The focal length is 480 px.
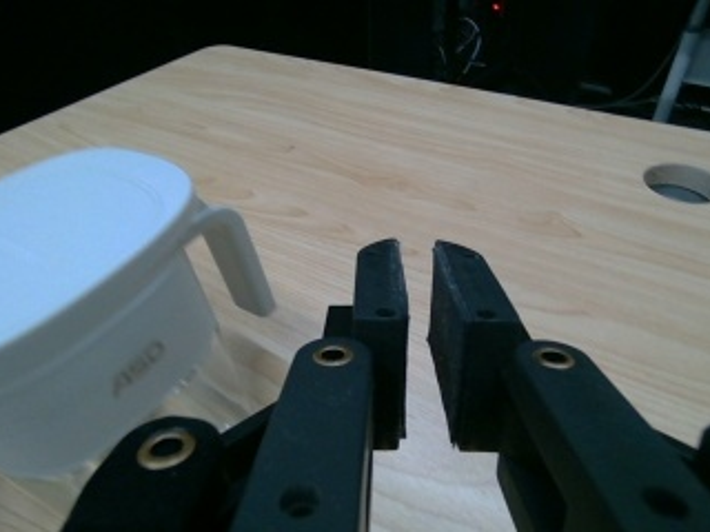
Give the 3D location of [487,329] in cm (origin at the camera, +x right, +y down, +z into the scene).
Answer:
(2.1, 1.0, 7.4)

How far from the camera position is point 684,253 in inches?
10.27

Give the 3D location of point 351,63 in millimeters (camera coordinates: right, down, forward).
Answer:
(-8, -598, 1408)

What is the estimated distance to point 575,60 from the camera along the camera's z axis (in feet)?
4.260

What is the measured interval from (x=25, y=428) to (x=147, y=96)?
0.454 m

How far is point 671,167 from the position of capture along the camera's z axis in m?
0.329

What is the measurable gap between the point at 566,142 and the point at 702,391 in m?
0.219

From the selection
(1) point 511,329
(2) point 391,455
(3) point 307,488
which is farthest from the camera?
(2) point 391,455

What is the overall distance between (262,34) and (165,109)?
0.769 meters

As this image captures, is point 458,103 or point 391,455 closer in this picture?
point 391,455

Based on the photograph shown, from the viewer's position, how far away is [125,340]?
0.425 feet

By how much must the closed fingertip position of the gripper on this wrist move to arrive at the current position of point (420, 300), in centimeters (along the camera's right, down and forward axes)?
(2.2, 1.5, 14.4)

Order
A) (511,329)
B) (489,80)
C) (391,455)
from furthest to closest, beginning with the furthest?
(489,80) → (391,455) → (511,329)

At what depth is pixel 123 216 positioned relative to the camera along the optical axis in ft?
0.463

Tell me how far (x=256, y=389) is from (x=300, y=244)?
0.103 meters

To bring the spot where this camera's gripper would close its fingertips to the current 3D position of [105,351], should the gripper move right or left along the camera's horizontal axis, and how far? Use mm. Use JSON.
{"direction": "left", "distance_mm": 77}

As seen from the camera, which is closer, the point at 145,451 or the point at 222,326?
the point at 145,451

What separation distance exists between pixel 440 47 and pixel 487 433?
162.5 centimetres

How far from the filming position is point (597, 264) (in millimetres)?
260

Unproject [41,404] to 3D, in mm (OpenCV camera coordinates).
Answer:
(-76, 34, 118)

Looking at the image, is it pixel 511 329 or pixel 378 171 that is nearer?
pixel 511 329

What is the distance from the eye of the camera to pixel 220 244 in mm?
185

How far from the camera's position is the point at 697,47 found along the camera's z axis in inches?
47.36

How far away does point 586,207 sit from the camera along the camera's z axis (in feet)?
0.980

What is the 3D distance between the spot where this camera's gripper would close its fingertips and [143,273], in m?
0.074

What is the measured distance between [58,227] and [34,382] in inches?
1.83

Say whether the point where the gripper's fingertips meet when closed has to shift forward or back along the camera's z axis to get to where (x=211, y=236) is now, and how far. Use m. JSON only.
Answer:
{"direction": "forward", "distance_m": 0.073}
